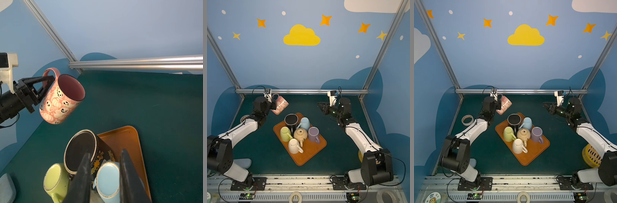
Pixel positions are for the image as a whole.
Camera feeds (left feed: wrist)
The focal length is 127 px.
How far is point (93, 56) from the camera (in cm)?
72.3
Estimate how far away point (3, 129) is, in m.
0.66
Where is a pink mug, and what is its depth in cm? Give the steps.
Location: (58, 104)
Endpoints: (40, 113), (71, 76)
Apparent span = sqrt((71 - 40)**2 + (113 - 76)**2) = 48 px
Physical span ~ 11.9 cm
Depth = focal length * physical span / apparent span = 127 * 11.9 / 48 = 31.5 cm
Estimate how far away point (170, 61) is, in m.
0.40
